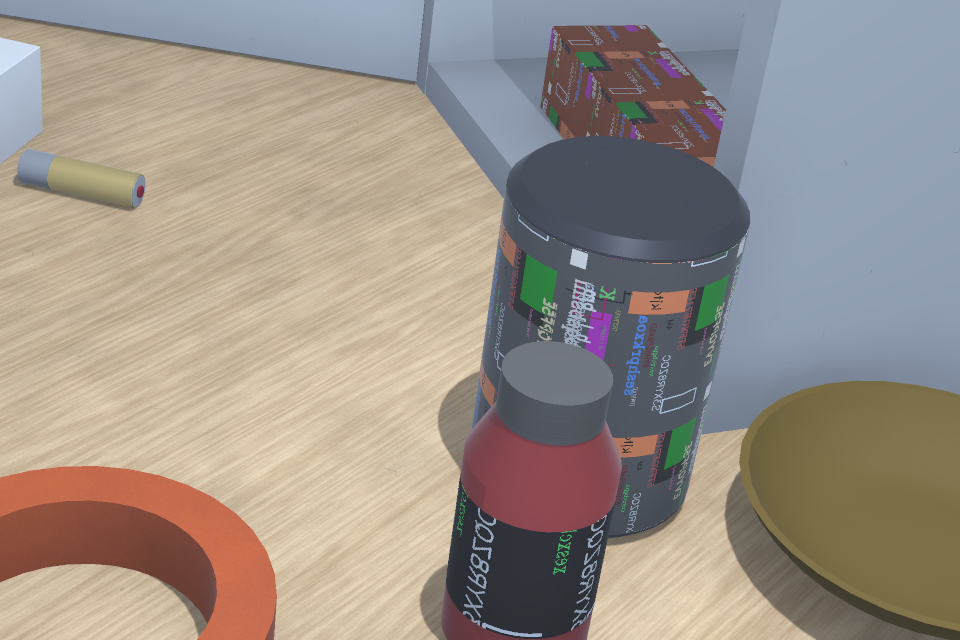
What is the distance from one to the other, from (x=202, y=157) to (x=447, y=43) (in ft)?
0.462

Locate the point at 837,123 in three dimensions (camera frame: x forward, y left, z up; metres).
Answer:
(0.516, -0.114, 0.063)

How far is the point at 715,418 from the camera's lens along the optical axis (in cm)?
57.0

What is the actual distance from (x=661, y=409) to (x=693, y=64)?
36.3 cm

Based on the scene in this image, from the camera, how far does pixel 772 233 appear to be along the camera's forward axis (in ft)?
1.746

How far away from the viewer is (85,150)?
0.697m

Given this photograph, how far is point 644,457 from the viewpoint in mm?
497

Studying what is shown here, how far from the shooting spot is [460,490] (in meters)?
0.448

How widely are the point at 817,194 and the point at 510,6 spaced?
0.286 m

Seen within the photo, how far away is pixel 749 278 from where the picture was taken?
1.770 ft

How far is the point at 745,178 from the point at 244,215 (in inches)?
9.27

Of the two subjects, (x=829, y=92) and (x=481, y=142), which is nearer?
(x=829, y=92)

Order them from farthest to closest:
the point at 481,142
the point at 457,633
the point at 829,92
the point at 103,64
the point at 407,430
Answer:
the point at 103,64 → the point at 481,142 → the point at 407,430 → the point at 829,92 → the point at 457,633

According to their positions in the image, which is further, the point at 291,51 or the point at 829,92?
the point at 291,51

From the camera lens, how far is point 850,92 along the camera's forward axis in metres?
0.511

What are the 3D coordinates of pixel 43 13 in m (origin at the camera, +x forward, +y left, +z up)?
(0.798, 0.215, 0.151)

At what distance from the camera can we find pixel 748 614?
0.495 metres

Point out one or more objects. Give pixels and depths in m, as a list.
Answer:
- battery (81, 178): 0.654 m
